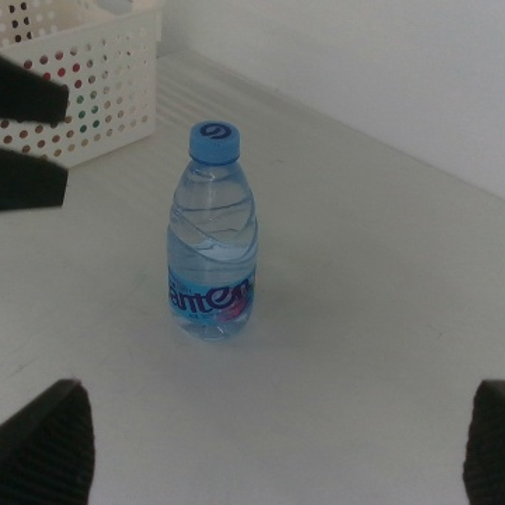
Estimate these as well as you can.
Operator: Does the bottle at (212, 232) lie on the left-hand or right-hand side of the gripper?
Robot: Left.
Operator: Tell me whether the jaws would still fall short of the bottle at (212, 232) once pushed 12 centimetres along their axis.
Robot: Yes.
